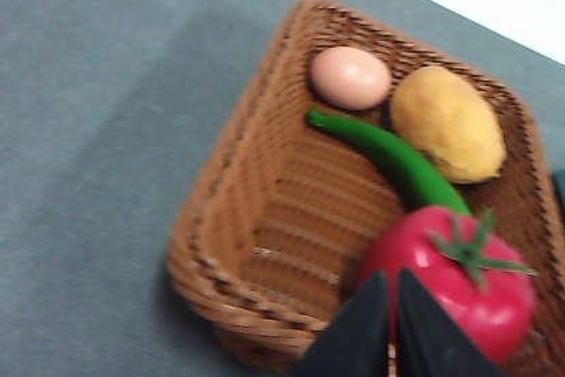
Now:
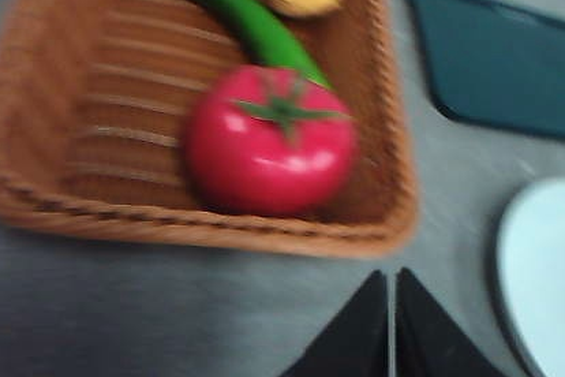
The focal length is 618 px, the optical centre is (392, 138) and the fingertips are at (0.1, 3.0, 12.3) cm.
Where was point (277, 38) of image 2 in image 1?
[445, 194]
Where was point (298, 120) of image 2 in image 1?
[483, 266]
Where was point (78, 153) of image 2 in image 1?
[250, 274]
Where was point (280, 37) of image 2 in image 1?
[448, 194]
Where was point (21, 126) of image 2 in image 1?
[221, 227]
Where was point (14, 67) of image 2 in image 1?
[226, 172]
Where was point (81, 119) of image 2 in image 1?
[256, 241]
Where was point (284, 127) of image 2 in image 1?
[469, 271]
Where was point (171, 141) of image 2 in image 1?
[337, 279]
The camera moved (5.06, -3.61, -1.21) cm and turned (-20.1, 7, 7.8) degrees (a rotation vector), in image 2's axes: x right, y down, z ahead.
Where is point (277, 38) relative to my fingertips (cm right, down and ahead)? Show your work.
Same point in image 1: (445, 194)
Lens distortion: small
Corrected for the turn = (445, 194) rotated by (20.1, -7, -7.8) degrees = (361, -29)
Disparity in x = 361 - 277 = 84 px
Pixels from centre = 361 - 392 = -31 px
Depth = (focal length × move right - pixels from centre × move ahead) / disparity = (618 × 5.06 - (-31) × (-1.21)) / 84 = (3127.08 - 37.51) / 84 = 3089.57 / 84 = 36.8 cm
Right of the camera = (x - centre x) × depth / focal length = (277 - 392) × 36.8 / 618 = -6.8 cm
Down from the camera = (y - centre y) × depth / focal length = (38 - 138) × 36.8 / 618 = -6.0 cm
Offset = (right, down, depth) - fingertips = (-6.8, -6.0, 36.8) - (0.1, 3.0, 12.3) = (-6.9, -9.0, 24.5) cm
Between the fingers? no
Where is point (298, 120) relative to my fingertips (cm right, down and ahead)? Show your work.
Same point in image 1: (483, 266)
Lens distortion: small
Corrected for the turn = (483, 266) rotated by (20.1, -7, -7.8) degrees = (407, 39)
Disparity in x = 407 - 298 = 109 px
Pixels from centre = 407 - 392 = 15 px
Depth = (focal length × move right - pixels from centre × move ahead) / disparity = (618 × 5.06 - 15 × (-1.21)) / 109 = (3127.08 - (-18.15)) / 109 = 3145.23 / 109 = 28.9 cm
Right of the camera = (x - centre x) × depth / focal length = (298 - 392) × 28.9 / 618 = -4.4 cm
Down from the camera = (y - centre y) × depth / focal length = (120 - 138) × 28.9 / 618 = -0.8 cm
Offset = (right, down, depth) - fingertips = (-4.4, -0.8, 28.9) - (0.1, 3.0, 12.3) = (-4.5, -3.8, 16.6) cm
Between the fingers? no
